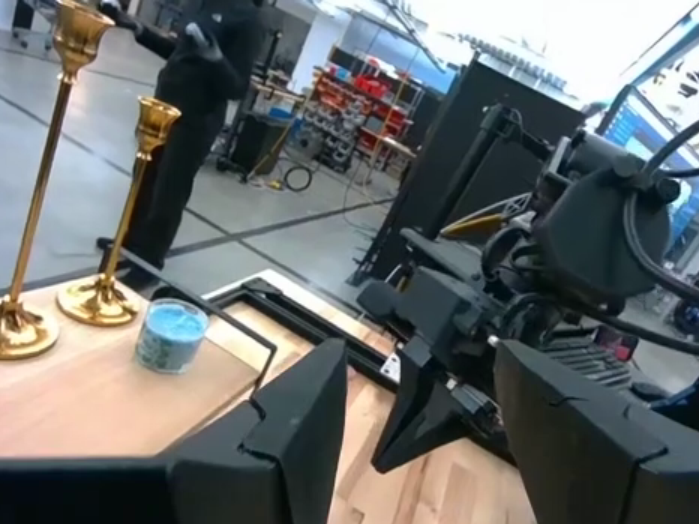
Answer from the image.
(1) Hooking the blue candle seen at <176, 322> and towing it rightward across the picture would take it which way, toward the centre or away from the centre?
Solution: toward the centre
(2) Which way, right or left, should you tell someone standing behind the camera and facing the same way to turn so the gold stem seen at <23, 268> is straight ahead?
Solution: left
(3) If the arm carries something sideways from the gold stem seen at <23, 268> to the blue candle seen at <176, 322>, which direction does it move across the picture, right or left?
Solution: right
